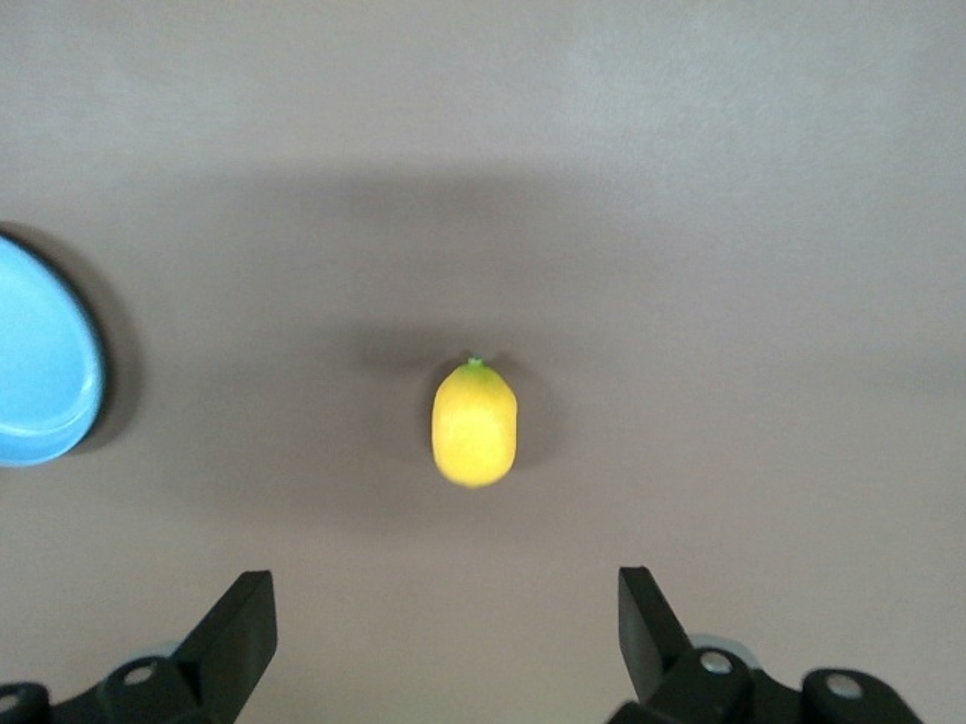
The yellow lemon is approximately 6.0 centimetres in width.
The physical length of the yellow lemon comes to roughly 9.2 centimetres.
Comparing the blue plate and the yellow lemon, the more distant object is the blue plate.
